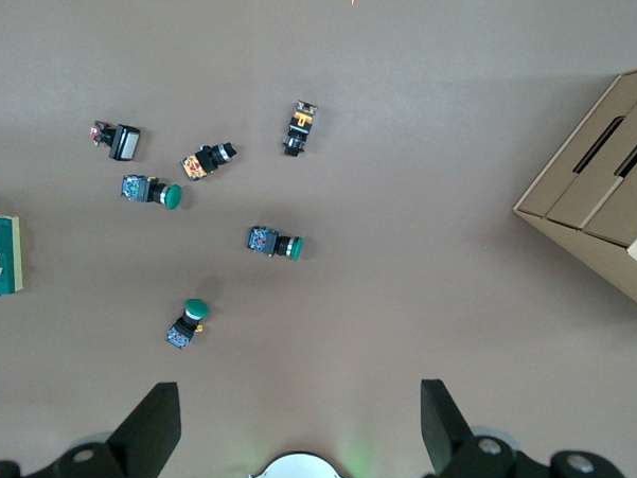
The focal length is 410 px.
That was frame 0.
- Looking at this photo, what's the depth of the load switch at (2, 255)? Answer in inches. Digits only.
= 24.7
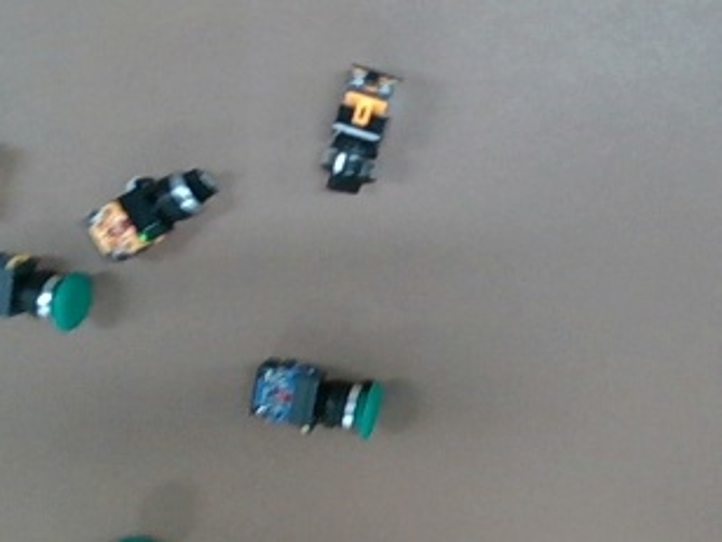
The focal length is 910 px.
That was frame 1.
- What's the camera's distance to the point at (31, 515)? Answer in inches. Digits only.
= 25.6
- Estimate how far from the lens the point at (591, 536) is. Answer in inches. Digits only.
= 23.6
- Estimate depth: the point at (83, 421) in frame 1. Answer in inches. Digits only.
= 24.9
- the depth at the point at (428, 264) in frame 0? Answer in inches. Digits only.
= 25.4
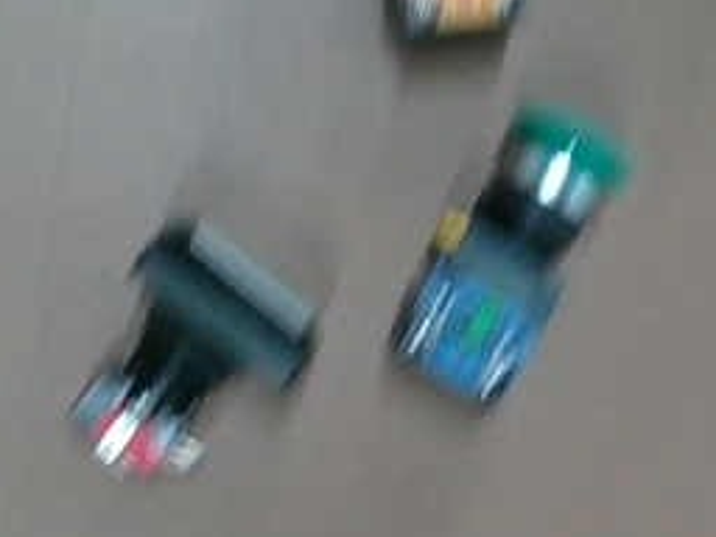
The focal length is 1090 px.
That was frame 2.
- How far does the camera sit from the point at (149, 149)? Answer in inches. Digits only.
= 12.2
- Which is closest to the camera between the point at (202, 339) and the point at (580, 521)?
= point at (202, 339)
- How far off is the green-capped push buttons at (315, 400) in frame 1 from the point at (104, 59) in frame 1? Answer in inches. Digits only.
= 9.8
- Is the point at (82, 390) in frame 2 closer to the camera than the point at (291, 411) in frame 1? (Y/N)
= Y
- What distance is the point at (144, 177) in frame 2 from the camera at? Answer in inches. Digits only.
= 12.2
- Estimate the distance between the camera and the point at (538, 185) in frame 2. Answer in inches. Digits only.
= 11.6
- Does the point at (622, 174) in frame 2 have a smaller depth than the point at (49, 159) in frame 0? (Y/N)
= Y
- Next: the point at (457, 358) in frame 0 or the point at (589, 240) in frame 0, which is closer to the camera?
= point at (589, 240) in frame 0
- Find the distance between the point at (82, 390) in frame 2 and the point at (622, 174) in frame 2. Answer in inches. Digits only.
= 6.2
